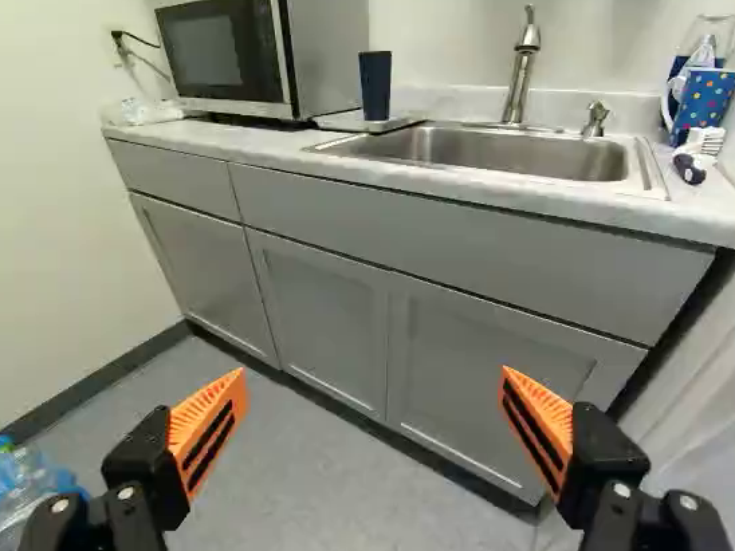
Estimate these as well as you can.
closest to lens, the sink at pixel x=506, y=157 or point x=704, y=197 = Point x=704, y=197.
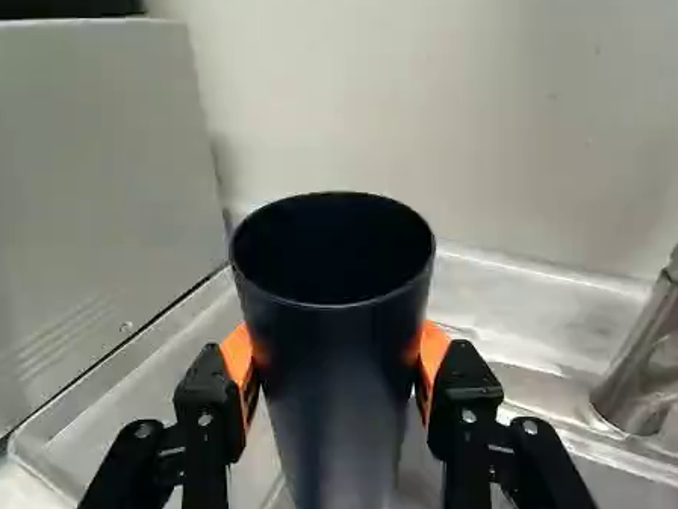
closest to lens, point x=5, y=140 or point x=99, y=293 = Point x=5, y=140.
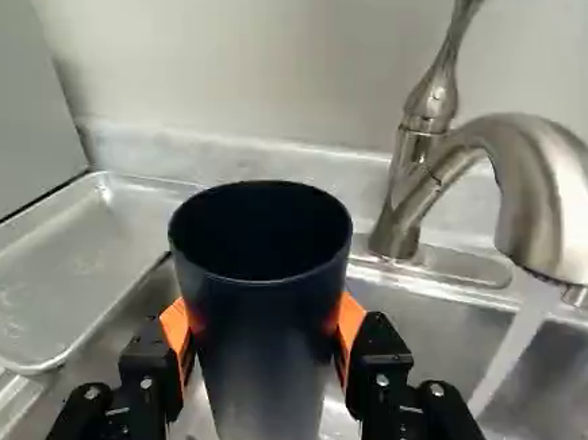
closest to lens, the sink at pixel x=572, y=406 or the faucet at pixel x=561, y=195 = The faucet.
